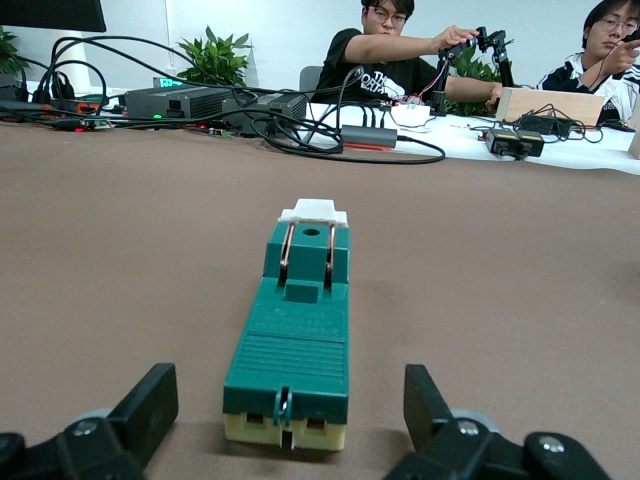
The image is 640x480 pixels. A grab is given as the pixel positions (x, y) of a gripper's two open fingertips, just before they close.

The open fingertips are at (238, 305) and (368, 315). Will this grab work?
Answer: Yes

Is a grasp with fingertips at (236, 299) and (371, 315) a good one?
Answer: Yes

